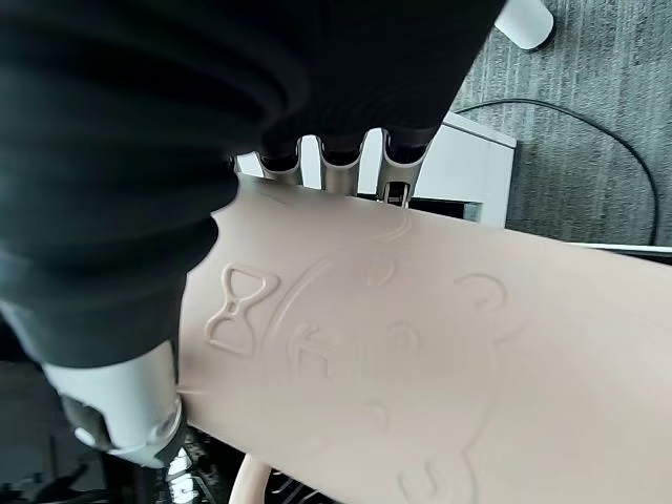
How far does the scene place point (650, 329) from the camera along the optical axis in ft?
0.265

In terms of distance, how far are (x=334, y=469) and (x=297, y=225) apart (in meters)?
0.072

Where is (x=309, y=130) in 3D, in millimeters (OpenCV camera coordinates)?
(-3, -35, 83)

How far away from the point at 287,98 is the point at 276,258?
0.050 m

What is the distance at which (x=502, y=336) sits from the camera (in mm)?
89

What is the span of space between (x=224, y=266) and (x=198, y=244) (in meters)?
0.042

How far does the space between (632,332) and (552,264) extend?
0.024 metres

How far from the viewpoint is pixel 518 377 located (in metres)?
0.086

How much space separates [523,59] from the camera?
2.181 feet

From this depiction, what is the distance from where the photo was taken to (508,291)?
0.091 metres

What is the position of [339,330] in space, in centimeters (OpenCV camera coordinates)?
(0.6, 1.7, 9.6)

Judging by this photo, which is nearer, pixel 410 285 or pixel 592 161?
pixel 410 285

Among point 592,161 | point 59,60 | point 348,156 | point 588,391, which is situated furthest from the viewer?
point 592,161

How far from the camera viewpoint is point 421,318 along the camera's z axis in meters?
0.094

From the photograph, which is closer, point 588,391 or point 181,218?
point 181,218

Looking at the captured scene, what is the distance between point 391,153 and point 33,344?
114 mm

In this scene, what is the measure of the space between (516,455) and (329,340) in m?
0.054

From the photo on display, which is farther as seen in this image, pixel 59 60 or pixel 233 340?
pixel 233 340

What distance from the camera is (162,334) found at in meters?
0.074

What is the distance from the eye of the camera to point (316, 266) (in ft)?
0.335

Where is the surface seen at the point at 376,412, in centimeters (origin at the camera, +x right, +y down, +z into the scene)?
(1.6, 3.9, 9.1)

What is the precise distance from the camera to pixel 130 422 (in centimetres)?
8.3

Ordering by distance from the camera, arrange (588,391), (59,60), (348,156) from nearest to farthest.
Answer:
(59,60), (588,391), (348,156)
